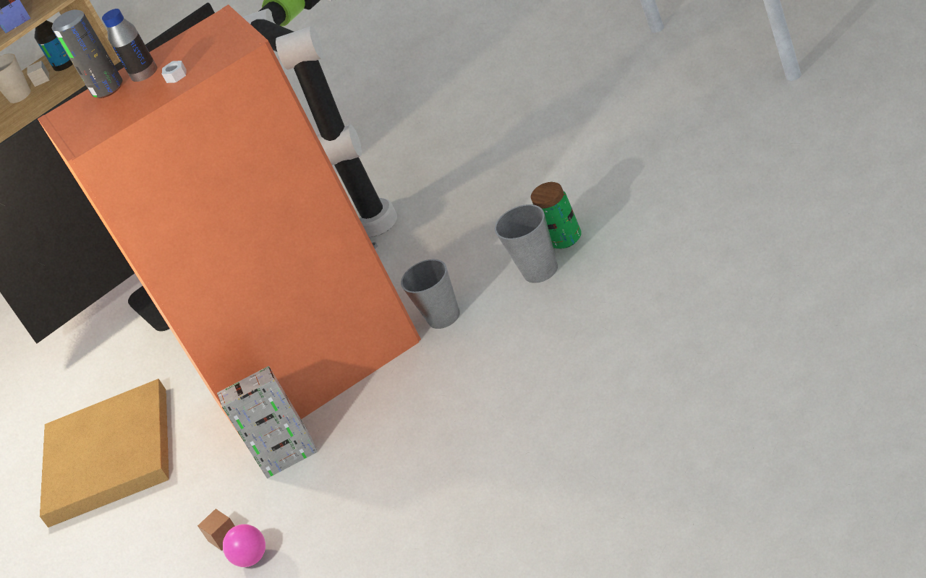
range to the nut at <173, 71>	8.5 feet.
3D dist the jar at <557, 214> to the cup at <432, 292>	0.9 feet.
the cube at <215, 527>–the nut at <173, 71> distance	2.4 feet.
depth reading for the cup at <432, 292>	9.6 feet.
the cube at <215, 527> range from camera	9.1 feet.
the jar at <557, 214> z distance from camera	9.8 feet.
